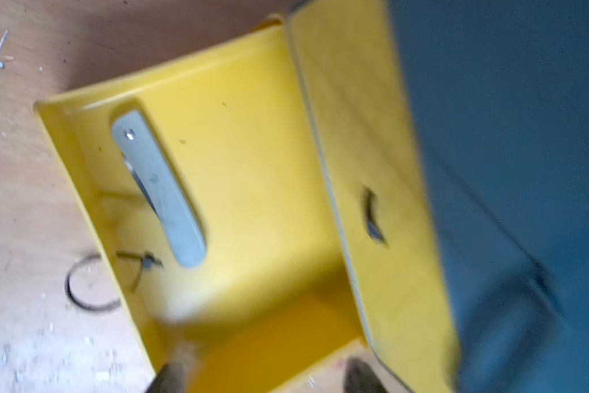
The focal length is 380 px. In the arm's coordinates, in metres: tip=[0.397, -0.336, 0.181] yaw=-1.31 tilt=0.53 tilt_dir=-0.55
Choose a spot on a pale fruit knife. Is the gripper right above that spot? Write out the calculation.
Pale fruit knife: at (159, 188)
Spot straight below the gripper: (151, 215)
Offset right in the picture: about 0.006 m
Offset up in the picture: about 0.017 m
Picture right, in the arm's axes = (cos(yaw), sin(yaw)) = (cos(-1.31), sin(-1.31)) = (0.258, -0.966)
Picture up, in the arm's axes = (-sin(yaw), cos(yaw)) = (0.966, 0.258)
Move = offset right * picture right + offset up * picture up = 0.006 * (0.258, -0.966) + 0.017 * (0.966, 0.258) = (0.018, -0.001) m
New position = tip + move = (0.397, -0.336) + (0.018, -0.001) = (0.415, -0.337) m
Length of the move = sqrt(0.018^2 + (-0.001)^2) = 0.018 m
Lined up (within 0.02 m)? 0.018 < 0.02, so yes
